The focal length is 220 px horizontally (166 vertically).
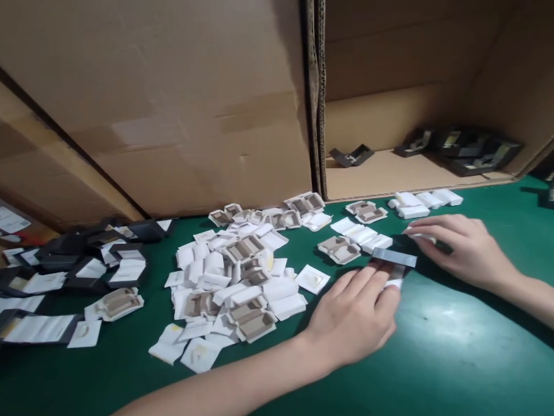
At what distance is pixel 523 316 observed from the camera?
9.29 inches

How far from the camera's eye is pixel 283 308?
0.885 ft

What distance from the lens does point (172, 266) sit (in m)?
0.37

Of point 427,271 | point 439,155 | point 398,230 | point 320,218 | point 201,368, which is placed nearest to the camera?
point 201,368

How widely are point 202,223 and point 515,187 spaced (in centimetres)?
59.9

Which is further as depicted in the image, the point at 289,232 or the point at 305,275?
the point at 289,232

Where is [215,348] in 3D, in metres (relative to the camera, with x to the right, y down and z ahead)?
(-0.074, 0.221, 0.245)

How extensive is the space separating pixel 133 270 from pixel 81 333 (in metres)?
0.12

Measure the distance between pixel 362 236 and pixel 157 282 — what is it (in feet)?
1.15

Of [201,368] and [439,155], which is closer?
[201,368]

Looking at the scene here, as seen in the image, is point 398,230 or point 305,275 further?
point 398,230

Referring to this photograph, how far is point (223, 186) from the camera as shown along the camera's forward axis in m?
0.41

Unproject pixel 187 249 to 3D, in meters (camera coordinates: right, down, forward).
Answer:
(-0.159, 0.099, 0.378)

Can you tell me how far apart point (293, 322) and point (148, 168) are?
39.0 centimetres

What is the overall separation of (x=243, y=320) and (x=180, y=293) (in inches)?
4.78

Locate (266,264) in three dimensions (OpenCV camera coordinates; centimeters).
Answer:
(-1.6, 11.1, 31.4)

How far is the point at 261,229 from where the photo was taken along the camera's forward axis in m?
0.38

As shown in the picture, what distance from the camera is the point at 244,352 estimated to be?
0.822 ft

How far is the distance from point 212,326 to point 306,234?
0.23 m

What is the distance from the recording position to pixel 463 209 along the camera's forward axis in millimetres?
406

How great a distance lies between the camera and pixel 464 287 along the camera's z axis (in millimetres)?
276

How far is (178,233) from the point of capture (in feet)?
1.43

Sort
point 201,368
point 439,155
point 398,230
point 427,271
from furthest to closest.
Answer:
point 439,155 > point 398,230 > point 427,271 > point 201,368
